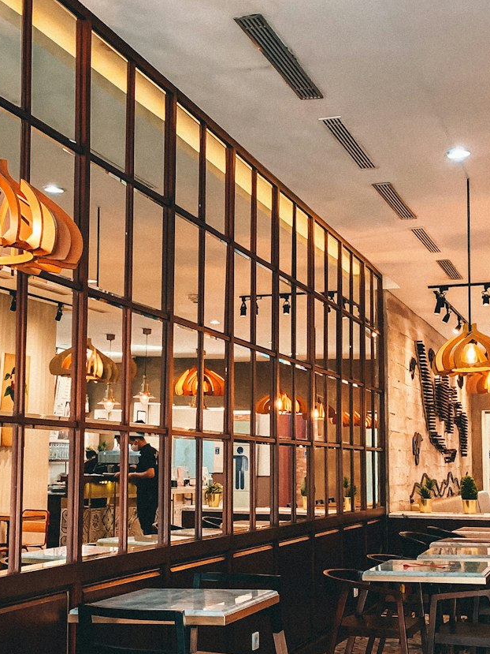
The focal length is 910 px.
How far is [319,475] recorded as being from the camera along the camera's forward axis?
7207mm

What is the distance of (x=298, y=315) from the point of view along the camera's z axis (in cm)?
689

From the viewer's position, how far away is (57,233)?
8.76ft

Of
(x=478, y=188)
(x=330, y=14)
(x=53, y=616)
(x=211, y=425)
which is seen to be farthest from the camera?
(x=478, y=188)

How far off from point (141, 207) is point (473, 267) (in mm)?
5705

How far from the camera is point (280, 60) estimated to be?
4661 millimetres

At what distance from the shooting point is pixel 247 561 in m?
5.50

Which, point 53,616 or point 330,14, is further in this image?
point 330,14

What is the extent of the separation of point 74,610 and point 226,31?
8.84 feet

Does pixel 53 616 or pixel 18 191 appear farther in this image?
pixel 53 616

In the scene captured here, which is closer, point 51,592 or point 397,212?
point 51,592

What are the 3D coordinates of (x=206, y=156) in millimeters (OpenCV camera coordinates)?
(-227, -974, 5307)

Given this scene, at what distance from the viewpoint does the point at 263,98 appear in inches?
201

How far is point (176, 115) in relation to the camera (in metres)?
4.91

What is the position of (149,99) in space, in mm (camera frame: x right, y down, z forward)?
(-495, -1166, 4753)

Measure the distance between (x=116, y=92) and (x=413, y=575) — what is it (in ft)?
9.38

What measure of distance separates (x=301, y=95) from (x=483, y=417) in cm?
1251

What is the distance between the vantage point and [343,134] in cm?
568

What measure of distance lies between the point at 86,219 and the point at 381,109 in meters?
2.21

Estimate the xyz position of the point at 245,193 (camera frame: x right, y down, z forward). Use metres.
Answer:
(0.00, -0.87, 6.02)

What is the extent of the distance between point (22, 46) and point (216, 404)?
7.55 feet

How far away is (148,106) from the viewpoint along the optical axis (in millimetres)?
4762

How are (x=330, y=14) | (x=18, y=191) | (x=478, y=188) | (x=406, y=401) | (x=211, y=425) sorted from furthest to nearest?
(x=406, y=401) → (x=478, y=188) → (x=211, y=425) → (x=330, y=14) → (x=18, y=191)
